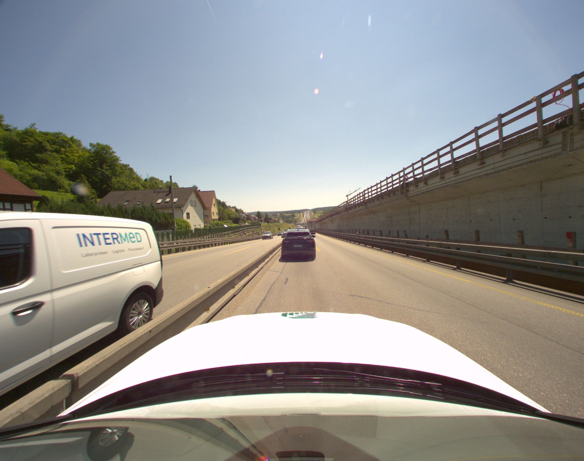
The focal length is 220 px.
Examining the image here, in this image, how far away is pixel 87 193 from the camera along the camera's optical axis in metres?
30.9

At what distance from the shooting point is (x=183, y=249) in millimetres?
4740

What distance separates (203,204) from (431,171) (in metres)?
50.1

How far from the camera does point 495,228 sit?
10658 mm

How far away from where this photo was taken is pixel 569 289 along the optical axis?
5.40 metres

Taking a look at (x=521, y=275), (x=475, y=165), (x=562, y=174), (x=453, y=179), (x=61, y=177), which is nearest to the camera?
(x=521, y=275)

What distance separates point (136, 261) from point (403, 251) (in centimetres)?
1451

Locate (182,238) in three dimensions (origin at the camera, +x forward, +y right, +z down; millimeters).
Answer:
(4805, -2504, 202)

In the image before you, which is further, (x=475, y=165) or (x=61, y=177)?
(x=61, y=177)

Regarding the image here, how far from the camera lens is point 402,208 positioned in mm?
19922

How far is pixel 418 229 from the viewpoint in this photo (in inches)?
687

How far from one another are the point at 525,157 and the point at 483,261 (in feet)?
15.7

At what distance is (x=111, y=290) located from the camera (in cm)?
280

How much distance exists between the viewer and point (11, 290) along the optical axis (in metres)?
1.90

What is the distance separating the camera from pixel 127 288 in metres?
3.06

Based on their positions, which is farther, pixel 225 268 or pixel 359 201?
pixel 359 201

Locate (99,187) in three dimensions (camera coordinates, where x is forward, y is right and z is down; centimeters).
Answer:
(5763, -5184, -1084)

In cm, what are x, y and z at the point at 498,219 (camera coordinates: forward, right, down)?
(1050, 970, -44)

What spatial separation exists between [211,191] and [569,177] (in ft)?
231

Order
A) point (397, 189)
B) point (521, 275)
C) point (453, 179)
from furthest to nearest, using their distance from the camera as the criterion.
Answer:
point (397, 189) → point (453, 179) → point (521, 275)

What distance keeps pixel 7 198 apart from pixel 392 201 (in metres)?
39.3

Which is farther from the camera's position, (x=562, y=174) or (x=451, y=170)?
(x=451, y=170)

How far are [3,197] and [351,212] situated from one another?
135 feet
